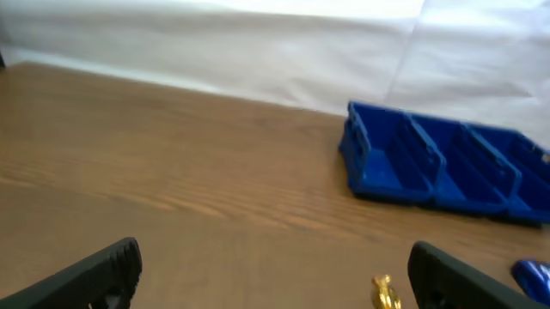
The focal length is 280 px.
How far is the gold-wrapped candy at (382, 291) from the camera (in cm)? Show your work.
True size ~ 2.1 cm
Edge pixels: (372, 291), (395, 291)
Size in the image = 395 - 372 = 23 px
Distance from the camera = focal length * true size / size in the image = 280 * 2.1 / 23 = 25.6 cm
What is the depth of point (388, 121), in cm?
46.4
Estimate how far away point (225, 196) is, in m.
0.350
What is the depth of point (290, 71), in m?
0.562
